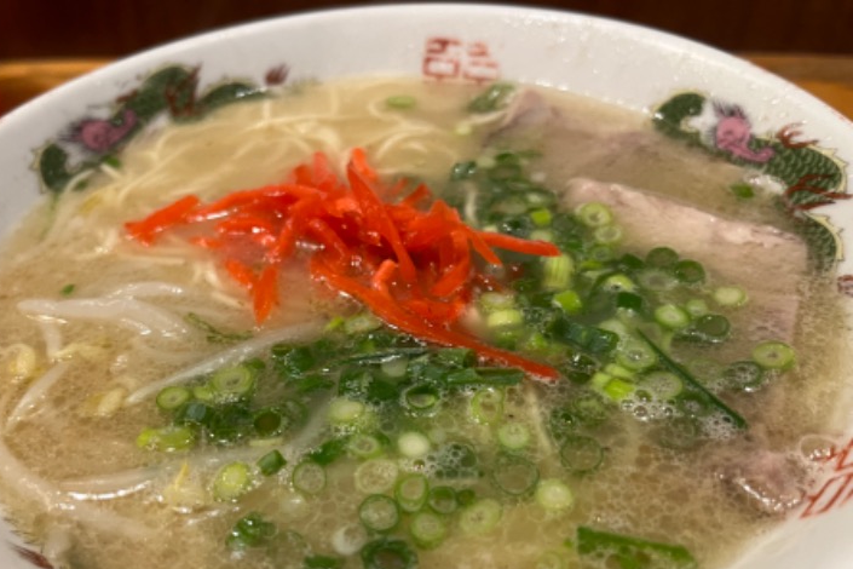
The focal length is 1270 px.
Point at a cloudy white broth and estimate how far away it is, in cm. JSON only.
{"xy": [401, 369], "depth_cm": 26.3}
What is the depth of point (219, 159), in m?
0.345
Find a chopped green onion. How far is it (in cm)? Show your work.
Position in the image: (634, 551)
Edges: (577, 539), (696, 564)
Size in the image = √((696 − 577)² + (564 − 539)²) = 122 px
Actual size ≈ 2.2 cm
Depth = focal length × actual size ÷ size in the image = 1270 × 2.2 ÷ 122 = 22.9 cm
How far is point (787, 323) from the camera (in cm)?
27.0
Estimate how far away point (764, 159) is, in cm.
31.3
